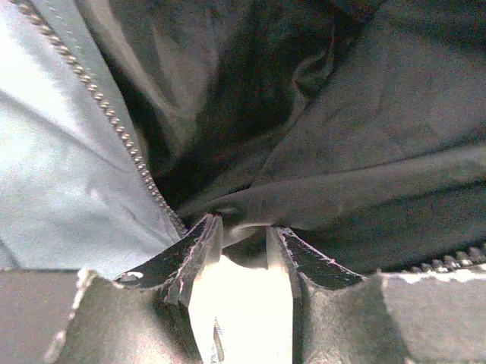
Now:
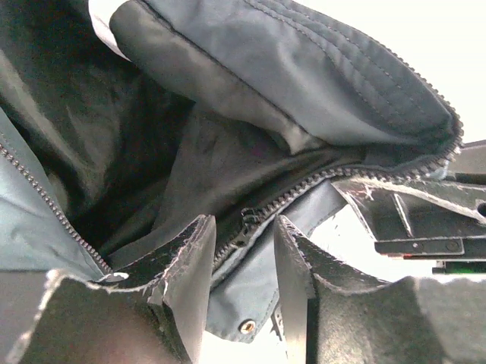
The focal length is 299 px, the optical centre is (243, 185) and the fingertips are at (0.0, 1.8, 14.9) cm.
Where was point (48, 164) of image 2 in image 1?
[130, 104]
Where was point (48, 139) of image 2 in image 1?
[132, 69]
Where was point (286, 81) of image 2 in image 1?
out of view
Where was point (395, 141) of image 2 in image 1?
out of view
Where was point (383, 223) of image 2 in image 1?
out of view
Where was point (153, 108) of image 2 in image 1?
[262, 40]
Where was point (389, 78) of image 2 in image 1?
out of view
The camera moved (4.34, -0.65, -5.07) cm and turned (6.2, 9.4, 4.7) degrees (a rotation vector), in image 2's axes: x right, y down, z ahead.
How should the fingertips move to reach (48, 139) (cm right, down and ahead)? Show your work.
In image 1: (132, 69)
Lens distortion: small
With the camera's turn undone = (132, 69) rotated by (-6.2, -9.4, -4.7) degrees = (69, 109)
Parallax in y = 109 - 139 = -30 px
Pixels from centre = 109 - 185 = -76 px
Depth = (focal length × move down - pixels from centre × move ahead) / parallax = (299 × (-0.65) - (-76) × (-5.07)) / (-30) = (-194.35 - 385.32) / (-30) = -579.67 / (-30) = 19.3 cm
Right of the camera = (x - centre x) × depth / focal length = (48 - 243) × 19.3 / 299 = -12.6 cm
Down from the camera = (y - centre y) × depth / focal length = (139 - 185) × 19.3 / 299 = -3.0 cm
From the fingertips = (right, down, depth) - fingertips = (-12.6, -3.0, 19.3) - (0.0, 1.8, 14.9) = (-12.6, -4.8, 4.4) cm
Would the fingertips close on that exact spot? no
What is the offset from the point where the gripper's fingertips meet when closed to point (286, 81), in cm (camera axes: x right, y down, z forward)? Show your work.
In image 1: out of view, so can't triangulate
Depth ≈ 13.1 cm
Right of the camera = (x - centre x) × depth / focal length = (286 - 243) × 13.1 / 299 = 1.9 cm
Down from the camera = (y - centre y) × depth / focal length = (81 - 185) × 13.1 / 299 = -4.6 cm
From the fingertips = (right, down, depth) - fingertips = (1.9, -4.6, 13.1) - (0.0, 1.8, 14.9) = (1.9, -6.4, -1.8) cm
Would the fingertips close on that exact spot? no
